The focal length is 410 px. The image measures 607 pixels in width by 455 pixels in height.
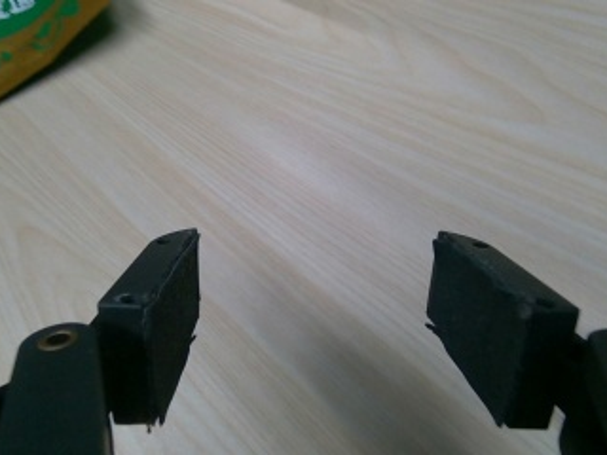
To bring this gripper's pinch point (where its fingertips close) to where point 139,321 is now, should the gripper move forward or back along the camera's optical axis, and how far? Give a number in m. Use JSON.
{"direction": "back", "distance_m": 0.048}

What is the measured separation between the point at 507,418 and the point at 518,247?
8.0cm

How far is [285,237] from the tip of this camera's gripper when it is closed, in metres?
0.043

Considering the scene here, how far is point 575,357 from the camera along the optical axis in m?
0.070

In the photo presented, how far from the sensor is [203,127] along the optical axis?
7.40 inches

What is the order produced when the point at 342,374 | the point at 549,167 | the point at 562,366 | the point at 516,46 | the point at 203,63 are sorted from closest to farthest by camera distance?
1. the point at 562,366
2. the point at 342,374
3. the point at 549,167
4. the point at 516,46
5. the point at 203,63

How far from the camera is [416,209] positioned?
0.498 ft

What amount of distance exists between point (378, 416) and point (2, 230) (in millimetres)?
179

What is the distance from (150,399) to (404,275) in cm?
9.5

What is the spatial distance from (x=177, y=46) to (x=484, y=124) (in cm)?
16.0

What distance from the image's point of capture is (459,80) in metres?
0.176

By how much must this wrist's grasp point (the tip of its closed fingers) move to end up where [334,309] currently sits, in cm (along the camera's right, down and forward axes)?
(0.9, 2.1, 2.7)

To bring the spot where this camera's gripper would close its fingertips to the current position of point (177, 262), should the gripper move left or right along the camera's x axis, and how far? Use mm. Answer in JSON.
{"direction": "left", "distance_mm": 26}

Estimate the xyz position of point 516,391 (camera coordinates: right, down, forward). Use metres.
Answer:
(0.035, 0.027, 0.071)

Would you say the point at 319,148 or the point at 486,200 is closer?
the point at 486,200

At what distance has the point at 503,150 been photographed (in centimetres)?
15.7

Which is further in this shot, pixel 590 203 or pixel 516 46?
pixel 516 46

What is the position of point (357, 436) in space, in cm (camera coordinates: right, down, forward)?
(1.5, 6.1, 12.1)

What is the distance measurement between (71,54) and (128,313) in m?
0.234

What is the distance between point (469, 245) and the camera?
0.090 metres

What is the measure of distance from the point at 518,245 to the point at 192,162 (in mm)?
131

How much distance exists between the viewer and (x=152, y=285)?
71 mm

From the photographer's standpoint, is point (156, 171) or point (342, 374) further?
point (156, 171)

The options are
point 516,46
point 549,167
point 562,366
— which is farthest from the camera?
point 516,46

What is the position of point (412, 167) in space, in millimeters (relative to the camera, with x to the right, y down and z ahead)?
(41, -23, 160)

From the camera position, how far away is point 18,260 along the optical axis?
170 millimetres

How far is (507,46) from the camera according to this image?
180 millimetres
